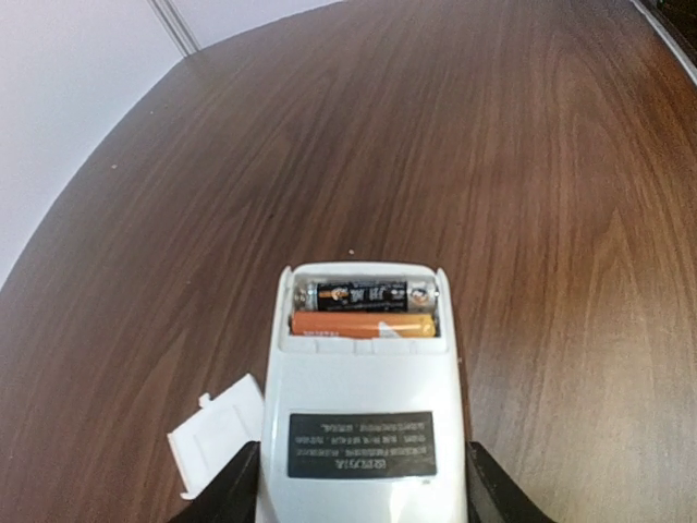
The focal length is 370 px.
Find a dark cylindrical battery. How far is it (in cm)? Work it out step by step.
Location: (412, 294)
Edges: (295, 293), (437, 296)
Apparent size = sqrt((437 - 295)**2 + (296 - 293)**2) = 142 px
Real size ~ 4.6 cm
Distance from the camera = focal length * real size / apparent size = 370 * 4.6 / 142 = 12.0 cm
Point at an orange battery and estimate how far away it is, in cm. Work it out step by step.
Location: (308, 324)
Edges: (292, 323), (434, 327)
Apparent size = sqrt((434 - 292)**2 + (327 - 323)**2) = 142 px
Real size ~ 4.3 cm
Distance from the camera = focal length * real size / apparent size = 370 * 4.3 / 142 = 11.2 cm
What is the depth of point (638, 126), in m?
0.143
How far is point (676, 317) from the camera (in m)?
0.095
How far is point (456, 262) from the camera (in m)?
0.139
